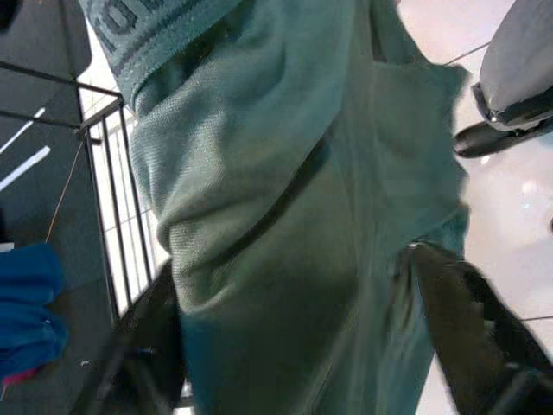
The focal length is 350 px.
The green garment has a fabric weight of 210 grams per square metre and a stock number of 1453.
Quick sanity check: point (220, 251) more than 4 cm out from the camera? True or false?
true
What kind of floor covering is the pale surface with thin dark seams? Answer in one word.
Tile
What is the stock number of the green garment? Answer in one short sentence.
The green garment's stock number is 1453.
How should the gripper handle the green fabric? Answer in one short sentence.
Pinch a fold of the fabric gently and lift it slowly so it doesn't snag on the wire frame.
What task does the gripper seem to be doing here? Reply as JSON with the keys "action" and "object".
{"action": "handling", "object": "green garment"}
